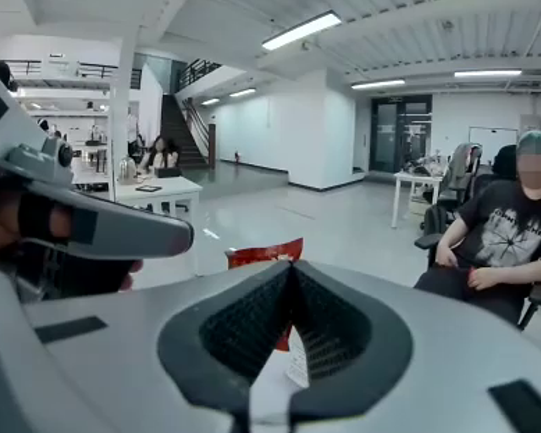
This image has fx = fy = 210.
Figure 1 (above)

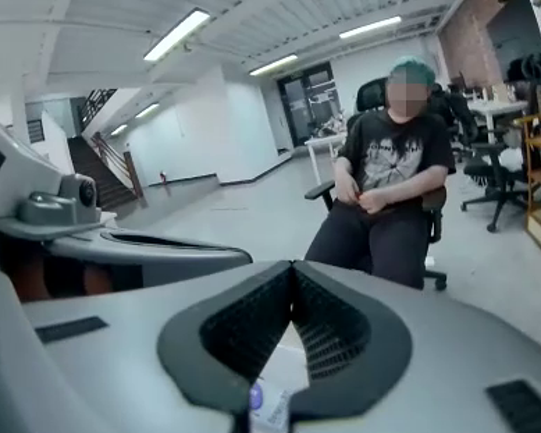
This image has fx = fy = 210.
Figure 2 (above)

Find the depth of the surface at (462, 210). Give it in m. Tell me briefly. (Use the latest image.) That's 1.41 meters.
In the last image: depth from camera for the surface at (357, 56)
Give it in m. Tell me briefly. The surface at (357, 56) sits about 3.53 meters away.
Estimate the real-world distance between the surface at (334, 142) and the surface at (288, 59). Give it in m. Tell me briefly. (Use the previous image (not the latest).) 2.13 meters or so.
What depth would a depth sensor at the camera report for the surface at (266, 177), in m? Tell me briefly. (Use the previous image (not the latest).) It's 4.74 meters away.
